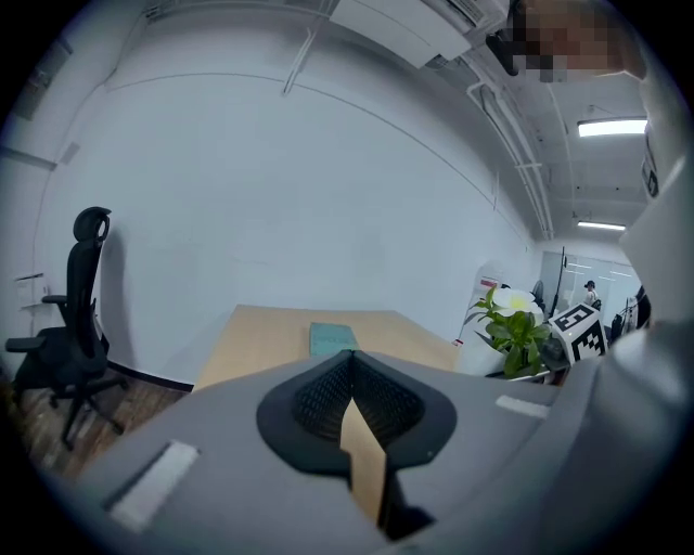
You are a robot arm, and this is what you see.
Q: Distance of the book at x=331, y=338 from the lens? No need to be exact.
A: 56 cm
Q: Distance of the surface at x=278, y=149 from the lens? No need to be exact.
A: 70 cm
Q: Distance of the surface at x=322, y=155 from the lens? No need to be exact.
A: 80 cm
